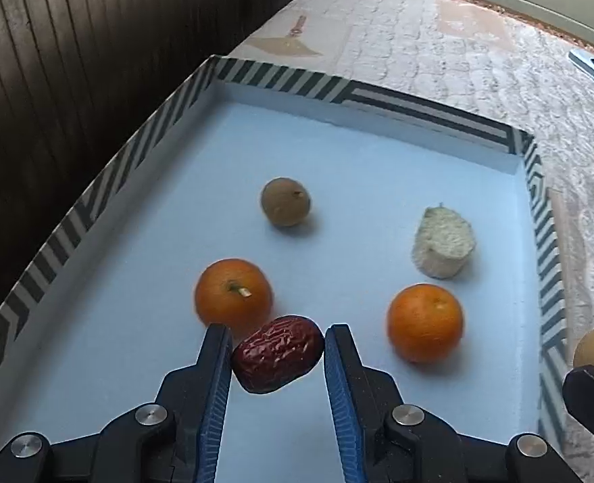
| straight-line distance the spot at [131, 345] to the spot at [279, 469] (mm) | 83 |
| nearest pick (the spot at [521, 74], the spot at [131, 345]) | spot at [131, 345] |
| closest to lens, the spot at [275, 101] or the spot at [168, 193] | spot at [168, 193] |
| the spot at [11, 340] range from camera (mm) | 142 |
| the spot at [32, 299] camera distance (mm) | 153 |
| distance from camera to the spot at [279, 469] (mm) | 144 |
